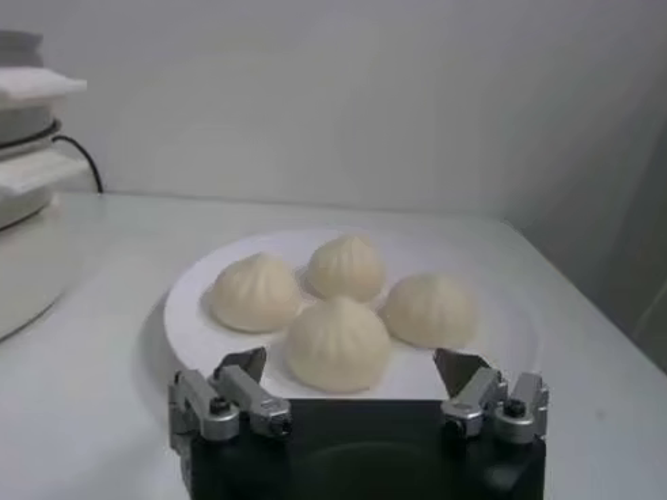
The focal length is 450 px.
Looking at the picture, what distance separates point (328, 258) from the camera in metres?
0.424

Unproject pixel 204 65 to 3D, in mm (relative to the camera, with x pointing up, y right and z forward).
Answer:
(250, -176, 604)

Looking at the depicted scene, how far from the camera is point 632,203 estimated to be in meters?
0.678

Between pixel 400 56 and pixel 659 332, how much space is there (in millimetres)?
644

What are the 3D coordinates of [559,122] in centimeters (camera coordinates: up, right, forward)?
(18.0, 32.0, 63.0)

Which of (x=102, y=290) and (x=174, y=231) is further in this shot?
(x=174, y=231)

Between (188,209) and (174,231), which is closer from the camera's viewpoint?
(174,231)

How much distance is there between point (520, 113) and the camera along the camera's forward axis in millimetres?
625

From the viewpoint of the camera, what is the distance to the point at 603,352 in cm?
42.5

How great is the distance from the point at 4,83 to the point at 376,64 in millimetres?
440

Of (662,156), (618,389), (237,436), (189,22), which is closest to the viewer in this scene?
(237,436)

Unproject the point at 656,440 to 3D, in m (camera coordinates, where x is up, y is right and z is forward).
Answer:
(-0.140, 0.237, 0.323)

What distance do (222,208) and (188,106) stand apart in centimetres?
15.4

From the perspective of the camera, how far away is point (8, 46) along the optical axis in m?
0.303

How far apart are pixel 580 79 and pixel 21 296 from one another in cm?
69.3

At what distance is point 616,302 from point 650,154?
0.826 ft

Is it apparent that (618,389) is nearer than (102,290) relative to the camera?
Yes

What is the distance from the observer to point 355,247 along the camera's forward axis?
0.426 meters

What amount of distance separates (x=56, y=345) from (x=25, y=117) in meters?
0.183

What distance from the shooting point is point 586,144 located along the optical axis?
0.643 m

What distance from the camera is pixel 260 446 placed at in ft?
0.453

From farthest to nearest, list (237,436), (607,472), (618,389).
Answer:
(618,389)
(607,472)
(237,436)

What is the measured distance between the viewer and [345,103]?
24.46 inches
